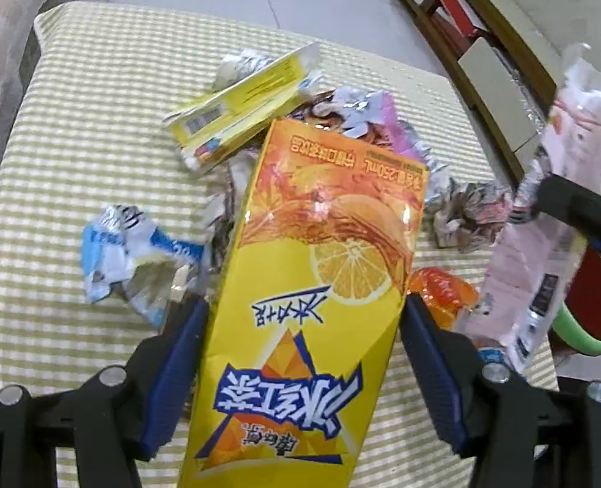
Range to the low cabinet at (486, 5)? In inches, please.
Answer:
About 45.3 inches.
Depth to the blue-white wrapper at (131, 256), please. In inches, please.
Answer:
About 7.7 inches.
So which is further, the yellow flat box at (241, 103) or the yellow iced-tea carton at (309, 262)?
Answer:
The yellow flat box.
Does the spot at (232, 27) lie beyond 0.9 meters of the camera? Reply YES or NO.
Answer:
NO.
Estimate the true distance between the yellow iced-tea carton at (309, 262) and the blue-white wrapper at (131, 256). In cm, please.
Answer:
About 13.2 centimeters.
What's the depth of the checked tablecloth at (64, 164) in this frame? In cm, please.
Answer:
About 23.9 centimeters.
